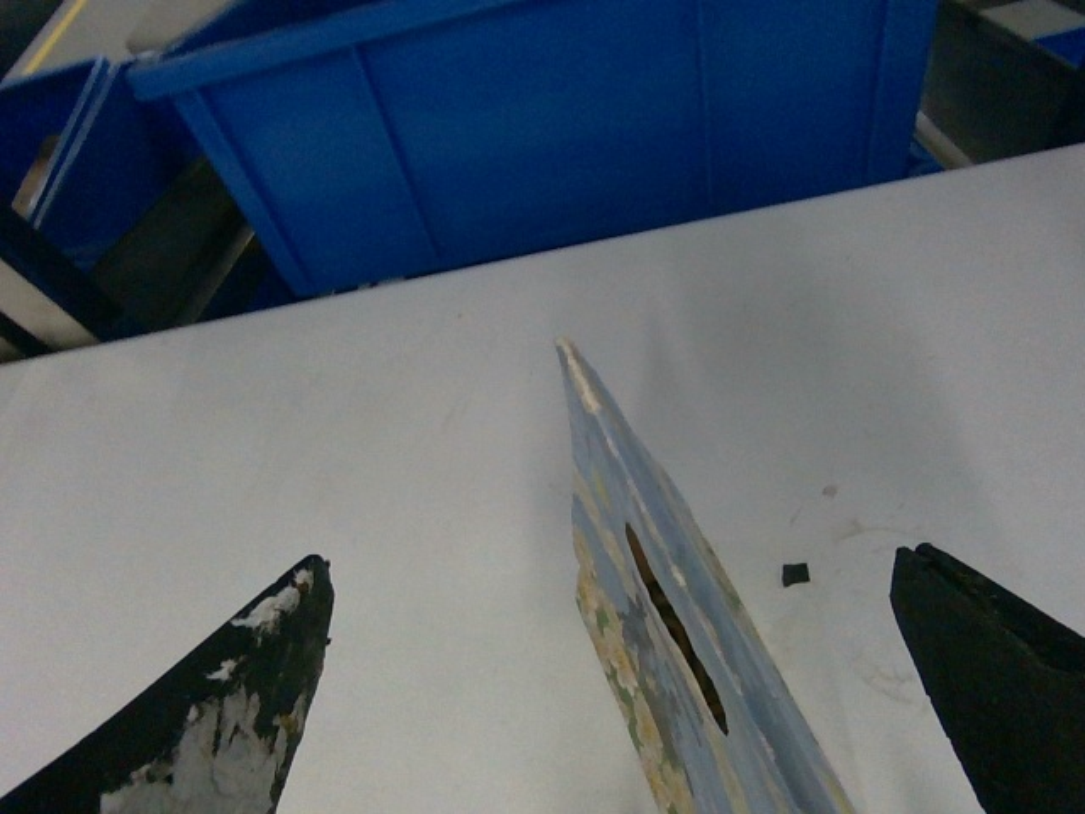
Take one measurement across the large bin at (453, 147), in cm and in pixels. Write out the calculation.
True size ≈ 44.5 cm
Endpoints: (202, 147), (907, 147)
Apparent size = 907 − 202 = 705 px
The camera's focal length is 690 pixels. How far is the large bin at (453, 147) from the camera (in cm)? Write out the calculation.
Distance = focal length × true size ÷ apparent size = 690 × 44.5 ÷ 705 = 43.6 cm
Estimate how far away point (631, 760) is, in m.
0.237
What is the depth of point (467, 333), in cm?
39.4
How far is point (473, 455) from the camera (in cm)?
33.9
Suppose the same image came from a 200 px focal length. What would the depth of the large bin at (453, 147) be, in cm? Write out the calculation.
Distance = focal length × true size ÷ apparent size = 200 × 44.5 ÷ 705 = 12.6 cm
